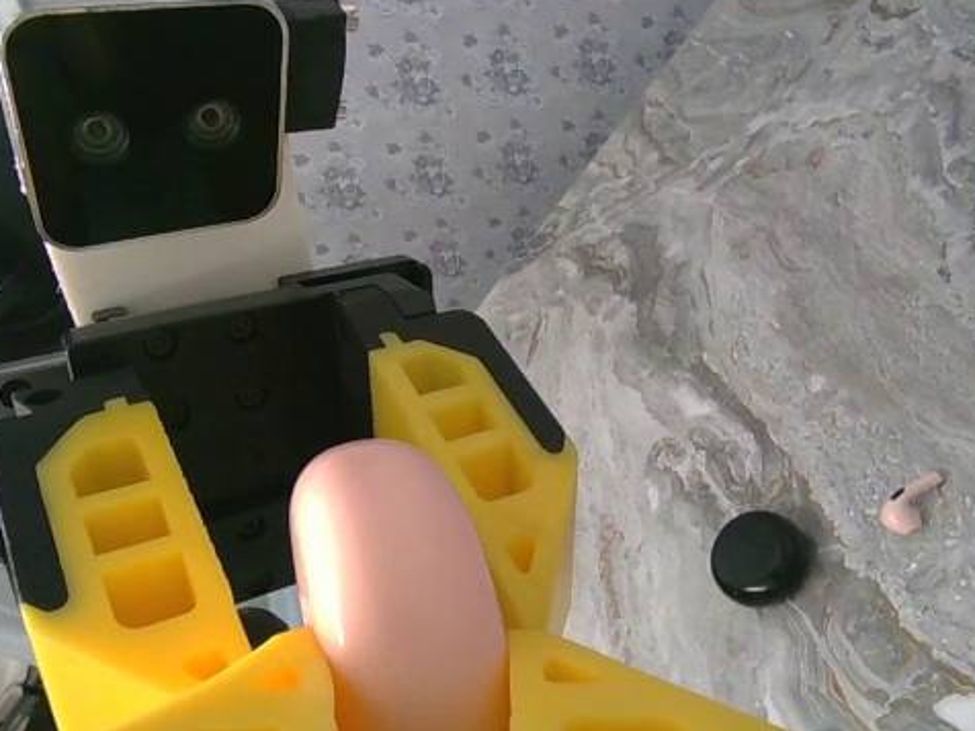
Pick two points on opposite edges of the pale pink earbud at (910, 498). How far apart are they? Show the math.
Actual size ≈ 2.8 cm
Endpoints: (895, 530), (922, 475)
Apparent size = √((922 - 895)² + (530 - 475)²) = 61 px
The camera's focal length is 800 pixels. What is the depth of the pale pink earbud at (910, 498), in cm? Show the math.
Distance from the camera = focal length × actual size / apparent size = 800 × 2.8 / 61 = 36.7 cm
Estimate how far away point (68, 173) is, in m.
0.125
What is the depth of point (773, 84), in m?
0.580
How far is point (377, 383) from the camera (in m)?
0.140
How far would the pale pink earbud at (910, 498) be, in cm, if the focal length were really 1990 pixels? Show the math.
Distance from the camera = focal length × actual size / apparent size = 1990 × 2.8 / 61 = 91.3 cm
